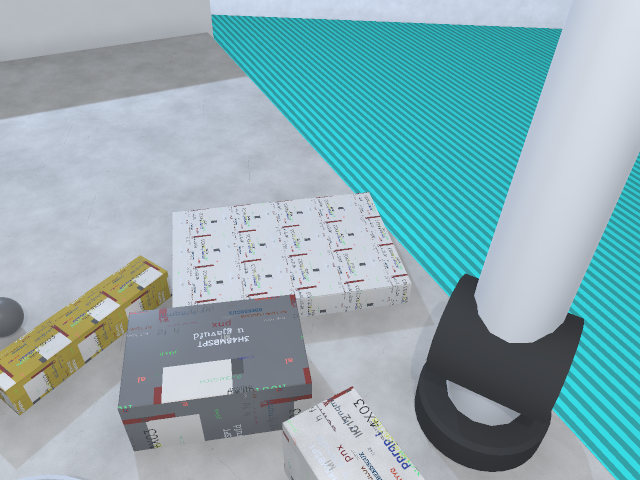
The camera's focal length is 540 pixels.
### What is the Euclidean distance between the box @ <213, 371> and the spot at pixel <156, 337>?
64 mm

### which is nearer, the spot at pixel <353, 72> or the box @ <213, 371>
the box @ <213, 371>

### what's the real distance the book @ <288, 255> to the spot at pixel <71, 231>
281 mm

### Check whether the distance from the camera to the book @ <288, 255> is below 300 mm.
nope

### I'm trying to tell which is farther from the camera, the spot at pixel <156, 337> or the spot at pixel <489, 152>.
the spot at pixel <489, 152>

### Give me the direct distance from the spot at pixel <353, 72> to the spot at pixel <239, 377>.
2344 mm

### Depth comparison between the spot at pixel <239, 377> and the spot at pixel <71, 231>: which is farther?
the spot at pixel <71, 231>

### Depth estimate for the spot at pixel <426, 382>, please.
475 mm

